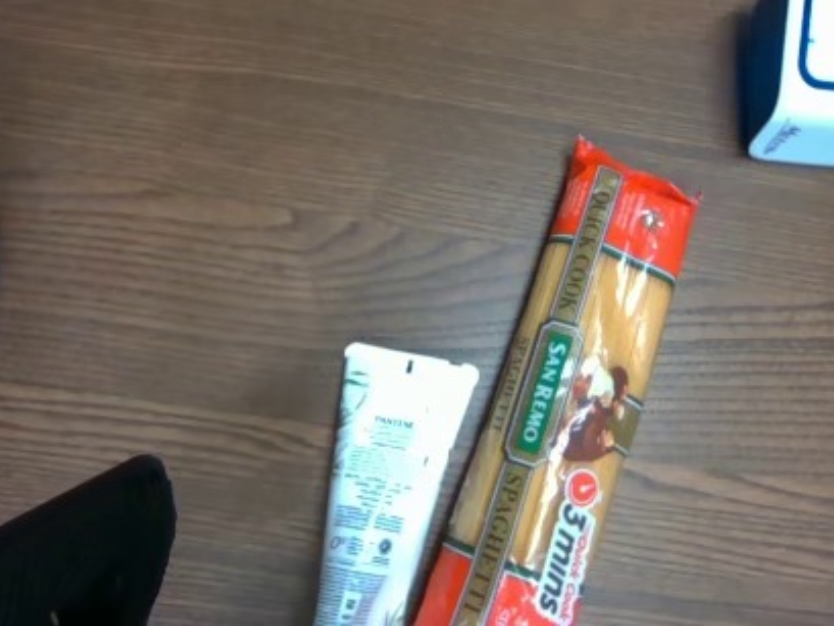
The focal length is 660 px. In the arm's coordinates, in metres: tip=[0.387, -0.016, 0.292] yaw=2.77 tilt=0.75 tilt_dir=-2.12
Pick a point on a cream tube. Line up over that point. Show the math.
Cream tube: pixel (406, 392)
Spot straight below the gripper: (426, 460)
Error right in the picture ≈ -0.012 m
Error up in the picture ≈ 0.036 m
Picture right, in the arm's axes = (cos(yaw), sin(yaw)) = (cos(2.77), sin(2.77)) = (-0.932, 0.363)
Picture up, in the arm's axes = (-sin(yaw), cos(yaw)) = (-0.363, -0.932)
Move = error right · picture right + error up · picture up = -0.012 · (-0.932, 0.363) + 0.036 · (-0.363, -0.932) = (-0.002, -0.038) m
Goal = tip + move = (0.387, -0.016) + (-0.002, -0.038) = (0.385, -0.054) m
Distance to move = √((-0.002)² + (-0.038)²) = 0.038 m
Lined up already (within 0.02 m)? 0.038 ≥ 0.02, so no
